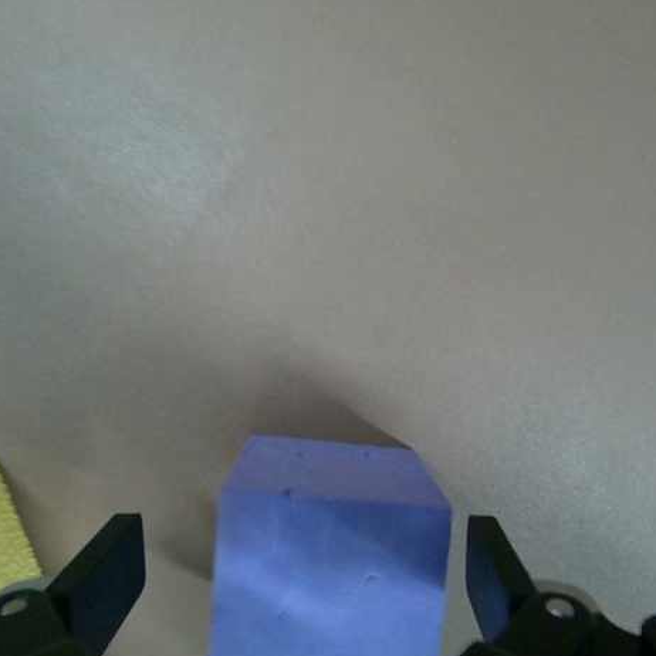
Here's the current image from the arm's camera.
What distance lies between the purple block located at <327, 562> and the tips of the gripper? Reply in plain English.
My estimate: 2.8cm.
